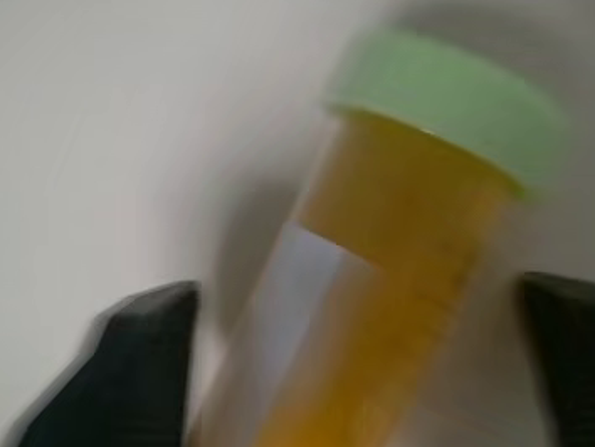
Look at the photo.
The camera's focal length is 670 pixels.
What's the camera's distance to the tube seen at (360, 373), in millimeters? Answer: 91
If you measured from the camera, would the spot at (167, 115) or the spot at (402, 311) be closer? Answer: spot at (402, 311)
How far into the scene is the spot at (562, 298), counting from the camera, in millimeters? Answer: 88
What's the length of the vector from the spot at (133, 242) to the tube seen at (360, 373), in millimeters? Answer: 56
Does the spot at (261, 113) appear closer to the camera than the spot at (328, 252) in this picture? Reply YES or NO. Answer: NO
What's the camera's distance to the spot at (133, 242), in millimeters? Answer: 127
